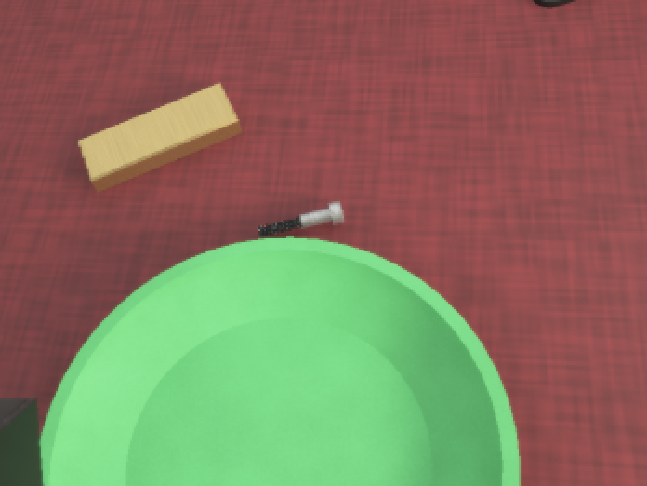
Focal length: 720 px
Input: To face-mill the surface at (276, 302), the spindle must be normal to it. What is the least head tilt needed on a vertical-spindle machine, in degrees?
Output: 30°.
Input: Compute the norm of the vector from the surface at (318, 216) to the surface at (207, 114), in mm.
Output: 63 mm.
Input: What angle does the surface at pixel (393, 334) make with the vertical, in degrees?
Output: 59°.
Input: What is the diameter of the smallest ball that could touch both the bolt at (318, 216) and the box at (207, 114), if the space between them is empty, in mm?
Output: 45 mm.
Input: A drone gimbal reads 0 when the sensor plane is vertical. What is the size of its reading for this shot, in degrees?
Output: 59°.
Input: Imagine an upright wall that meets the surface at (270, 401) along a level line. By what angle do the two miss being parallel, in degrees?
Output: 90°.
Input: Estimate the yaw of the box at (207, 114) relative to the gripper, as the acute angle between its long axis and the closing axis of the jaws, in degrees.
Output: 22°.
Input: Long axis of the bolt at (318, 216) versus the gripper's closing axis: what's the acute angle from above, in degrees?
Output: 12°.
